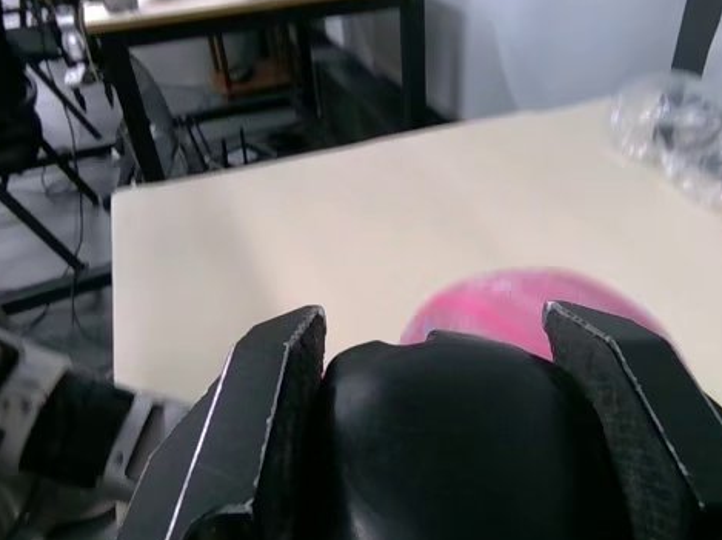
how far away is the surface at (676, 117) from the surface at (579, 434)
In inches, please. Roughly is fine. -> Around 30 inches
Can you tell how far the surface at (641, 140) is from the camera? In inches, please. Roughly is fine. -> Around 30 inches
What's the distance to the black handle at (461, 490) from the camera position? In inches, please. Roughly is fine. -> Around 3 inches
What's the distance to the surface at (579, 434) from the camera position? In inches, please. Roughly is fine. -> Around 3 inches
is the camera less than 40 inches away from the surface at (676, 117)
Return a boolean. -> True
